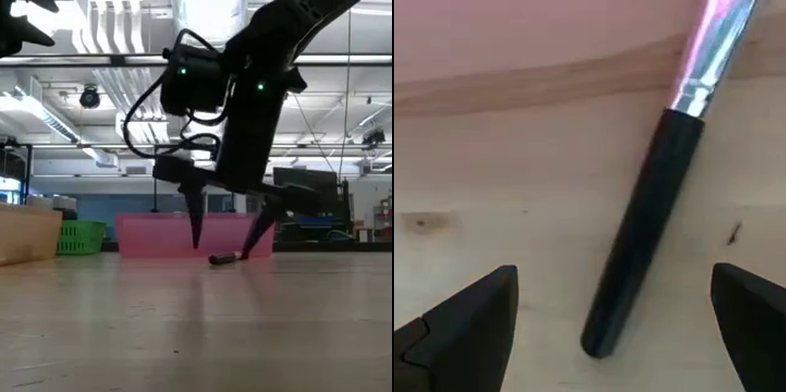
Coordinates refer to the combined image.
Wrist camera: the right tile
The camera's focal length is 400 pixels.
Query: From what the wrist cam shows, up or down to be dead-on the dark-handled brush at (655, 221)? Tell me briefly.
Result: The gripper should go up.
Query: how far is the dark-handled brush at (655, 221) off the gripper centerline, left or right? Tell me briefly.
Result: 0.009 metres to the right, roughly.
Query: Along the approach axis only, how far from the fingertips to the dark-handled brush at (655, 221)? Tell me briefly.
Result: Approximately 0.009 metres.
